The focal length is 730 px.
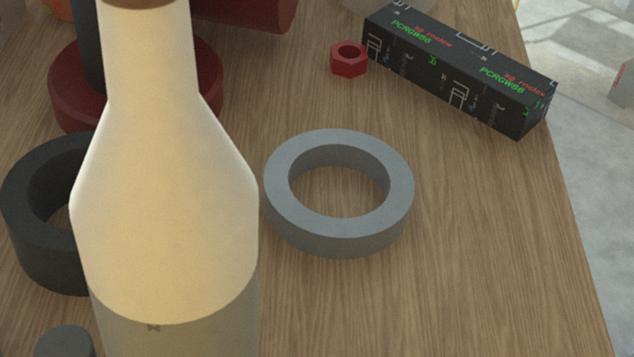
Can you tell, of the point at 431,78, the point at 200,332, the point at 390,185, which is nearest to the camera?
the point at 200,332

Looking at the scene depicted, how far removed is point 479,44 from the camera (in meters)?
0.647

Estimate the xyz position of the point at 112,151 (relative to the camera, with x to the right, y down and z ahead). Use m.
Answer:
(-0.072, -0.009, 0.259)

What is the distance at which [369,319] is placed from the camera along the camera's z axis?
1.591 ft

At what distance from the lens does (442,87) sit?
642mm

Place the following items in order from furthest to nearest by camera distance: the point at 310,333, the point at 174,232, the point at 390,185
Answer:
the point at 390,185
the point at 310,333
the point at 174,232

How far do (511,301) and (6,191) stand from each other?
34.6cm

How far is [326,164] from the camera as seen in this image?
582mm

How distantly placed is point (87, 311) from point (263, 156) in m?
0.185

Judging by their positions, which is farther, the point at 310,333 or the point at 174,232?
the point at 310,333

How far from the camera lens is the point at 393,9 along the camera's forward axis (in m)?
0.677

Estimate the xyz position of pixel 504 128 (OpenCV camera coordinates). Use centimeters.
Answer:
(15.8, -4.2, 61.8)

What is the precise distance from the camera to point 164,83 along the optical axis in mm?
241

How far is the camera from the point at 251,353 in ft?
1.194

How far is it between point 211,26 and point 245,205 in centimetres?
45.1

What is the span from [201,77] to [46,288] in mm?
208

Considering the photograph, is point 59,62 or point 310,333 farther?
point 59,62

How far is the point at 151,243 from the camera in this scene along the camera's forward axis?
26.9 centimetres

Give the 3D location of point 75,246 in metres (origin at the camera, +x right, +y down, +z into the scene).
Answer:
(-0.148, 0.042, 0.451)

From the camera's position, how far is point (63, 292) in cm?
48.0

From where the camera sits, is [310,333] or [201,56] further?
[201,56]

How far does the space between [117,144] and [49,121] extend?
1.221 feet

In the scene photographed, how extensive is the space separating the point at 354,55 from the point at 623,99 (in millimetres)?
1583
